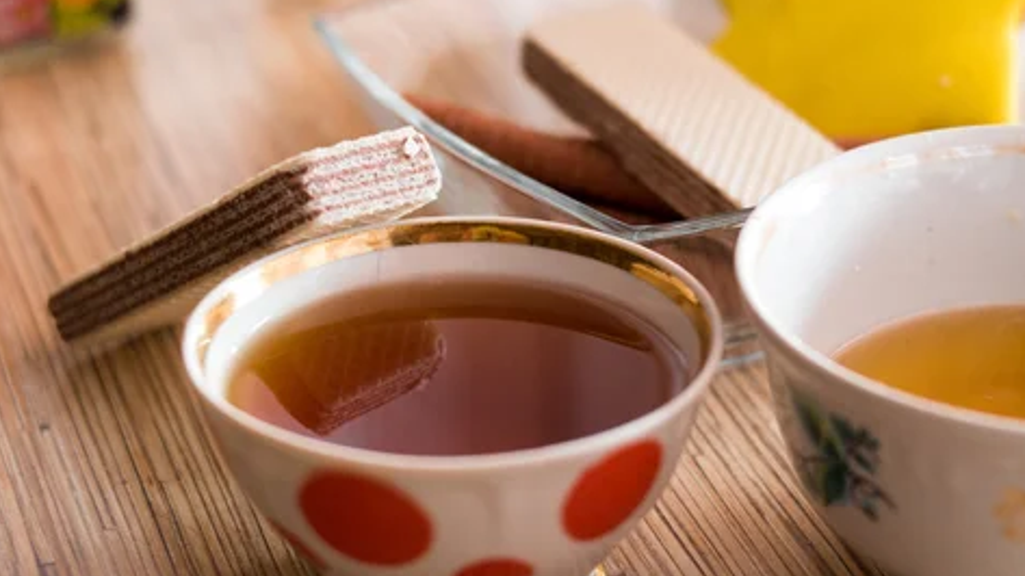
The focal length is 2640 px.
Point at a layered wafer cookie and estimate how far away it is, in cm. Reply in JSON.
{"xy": [248, 232], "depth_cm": 48.4}
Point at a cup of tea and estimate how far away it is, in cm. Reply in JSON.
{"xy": [453, 419], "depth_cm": 45.8}
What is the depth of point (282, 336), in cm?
46.8
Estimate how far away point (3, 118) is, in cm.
68.0
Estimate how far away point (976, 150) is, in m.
0.494
